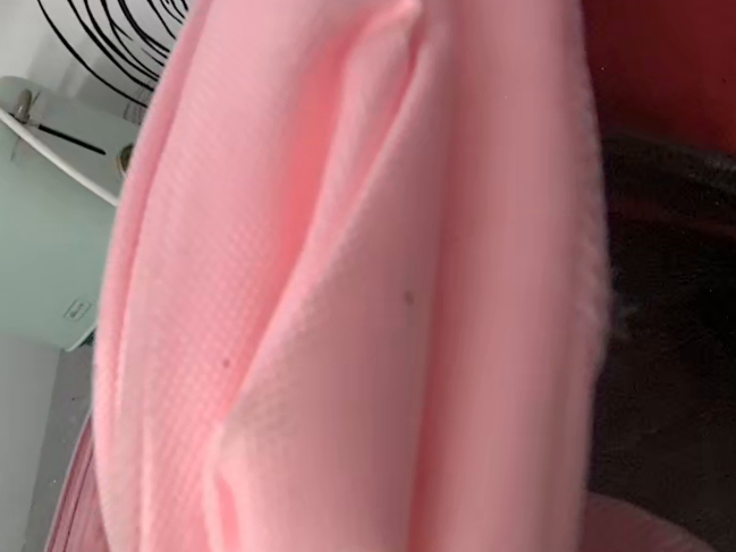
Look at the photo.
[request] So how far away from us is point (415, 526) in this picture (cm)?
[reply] Looks like 8.1 centimetres.
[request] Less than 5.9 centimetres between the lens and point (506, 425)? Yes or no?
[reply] no
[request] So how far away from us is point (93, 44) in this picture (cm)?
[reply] 69.3 centimetres from the camera.
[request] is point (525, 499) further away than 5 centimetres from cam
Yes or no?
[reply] yes
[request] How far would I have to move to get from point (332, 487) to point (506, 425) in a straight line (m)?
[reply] About 0.019 metres apart.
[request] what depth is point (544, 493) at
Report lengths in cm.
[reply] Roughly 8.2 centimetres from the viewpoint.
